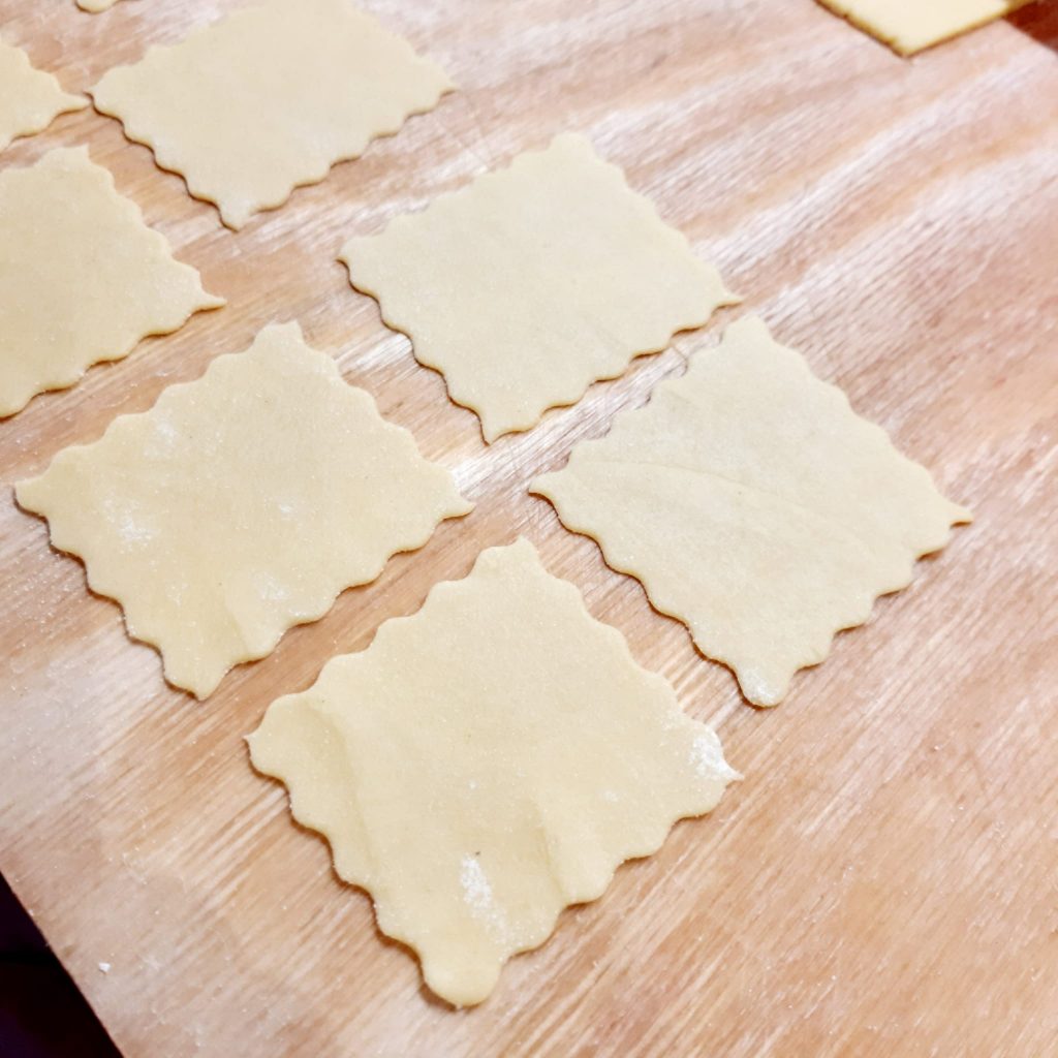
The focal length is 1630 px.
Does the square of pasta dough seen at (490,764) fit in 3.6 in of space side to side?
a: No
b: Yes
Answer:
b
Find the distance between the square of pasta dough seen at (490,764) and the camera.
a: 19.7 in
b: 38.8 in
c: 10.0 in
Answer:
c
